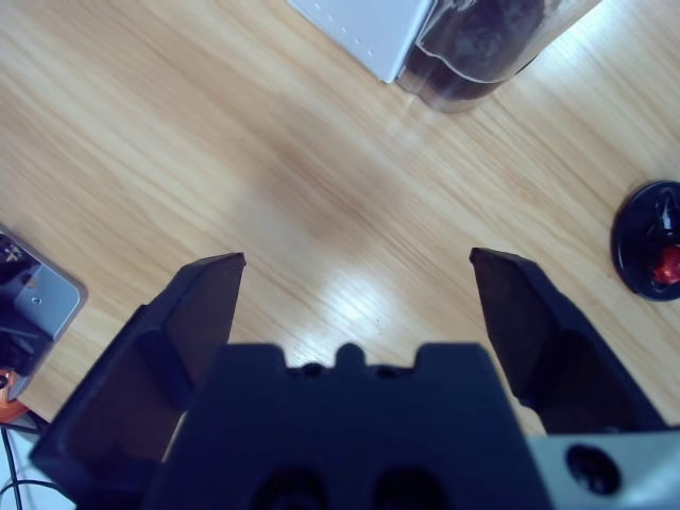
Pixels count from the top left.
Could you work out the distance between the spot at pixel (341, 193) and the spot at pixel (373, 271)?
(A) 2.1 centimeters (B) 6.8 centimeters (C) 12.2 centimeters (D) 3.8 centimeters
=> (B) 6.8 centimeters
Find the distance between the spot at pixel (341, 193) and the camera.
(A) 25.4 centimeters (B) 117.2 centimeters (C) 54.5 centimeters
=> (A) 25.4 centimeters
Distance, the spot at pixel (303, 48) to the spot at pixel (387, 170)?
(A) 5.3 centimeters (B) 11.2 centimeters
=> (B) 11.2 centimeters
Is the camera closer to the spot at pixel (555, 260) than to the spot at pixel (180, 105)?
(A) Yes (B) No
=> (B) No
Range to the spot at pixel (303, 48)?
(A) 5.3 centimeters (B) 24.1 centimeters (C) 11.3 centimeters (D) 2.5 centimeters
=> (B) 24.1 centimeters
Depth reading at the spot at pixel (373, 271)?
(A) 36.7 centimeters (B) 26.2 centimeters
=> (B) 26.2 centimeters
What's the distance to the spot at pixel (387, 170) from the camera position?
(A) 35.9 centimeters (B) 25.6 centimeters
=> (B) 25.6 centimeters
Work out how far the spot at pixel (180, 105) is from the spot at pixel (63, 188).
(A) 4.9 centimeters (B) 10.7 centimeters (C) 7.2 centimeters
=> (B) 10.7 centimeters
